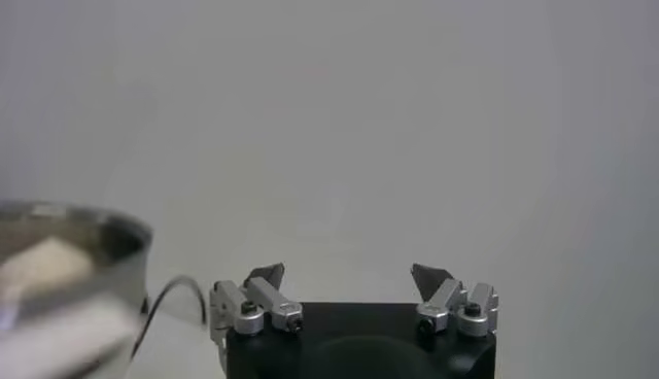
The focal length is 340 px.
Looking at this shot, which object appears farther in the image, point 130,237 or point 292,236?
point 292,236

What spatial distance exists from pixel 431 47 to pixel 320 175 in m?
0.232

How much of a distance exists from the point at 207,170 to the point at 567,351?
1.894 feet

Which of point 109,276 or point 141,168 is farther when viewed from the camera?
point 141,168

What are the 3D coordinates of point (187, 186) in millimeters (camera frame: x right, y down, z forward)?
(-254, -7, 587)

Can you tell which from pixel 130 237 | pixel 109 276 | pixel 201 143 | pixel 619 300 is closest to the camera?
pixel 109 276

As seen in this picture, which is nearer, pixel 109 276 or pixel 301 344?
pixel 301 344

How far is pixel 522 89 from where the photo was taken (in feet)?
1.352

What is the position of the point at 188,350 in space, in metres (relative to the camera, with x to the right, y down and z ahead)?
(-0.218, 0.241, 0.505)

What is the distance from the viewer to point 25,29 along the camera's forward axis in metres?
0.710

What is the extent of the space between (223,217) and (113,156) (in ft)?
0.903

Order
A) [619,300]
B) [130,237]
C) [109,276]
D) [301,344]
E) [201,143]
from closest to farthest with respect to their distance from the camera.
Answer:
[301,344] → [109,276] → [130,237] → [619,300] → [201,143]

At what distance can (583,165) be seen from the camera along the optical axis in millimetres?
395

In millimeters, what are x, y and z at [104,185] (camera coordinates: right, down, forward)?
(-448, -10, 654)

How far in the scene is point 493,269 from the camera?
1.421 feet

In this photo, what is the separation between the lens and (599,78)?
387 millimetres

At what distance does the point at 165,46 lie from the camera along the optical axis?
59.3cm

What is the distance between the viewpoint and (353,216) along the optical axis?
49.0 centimetres

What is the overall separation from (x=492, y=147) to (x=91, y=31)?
0.755 meters

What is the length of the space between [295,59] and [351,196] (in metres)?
0.227

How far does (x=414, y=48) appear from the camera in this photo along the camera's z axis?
0.453 metres

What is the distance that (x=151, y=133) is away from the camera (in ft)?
2.000

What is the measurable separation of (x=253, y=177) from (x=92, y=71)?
419mm
